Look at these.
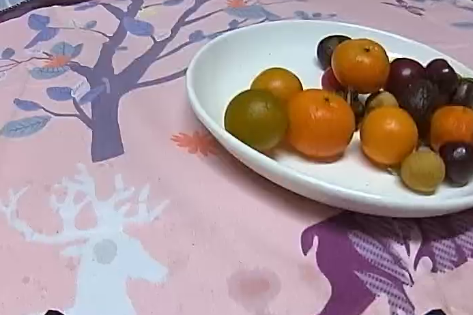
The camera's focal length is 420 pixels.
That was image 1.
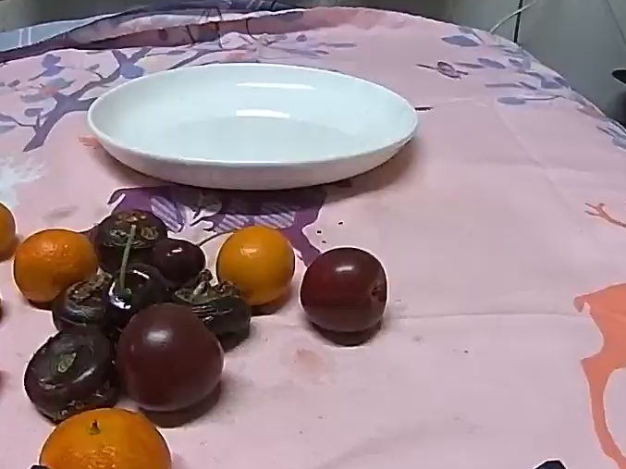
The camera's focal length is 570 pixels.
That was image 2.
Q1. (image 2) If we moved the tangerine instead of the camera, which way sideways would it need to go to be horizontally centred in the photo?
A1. Right.

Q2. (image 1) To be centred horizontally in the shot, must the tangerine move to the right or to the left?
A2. Left.

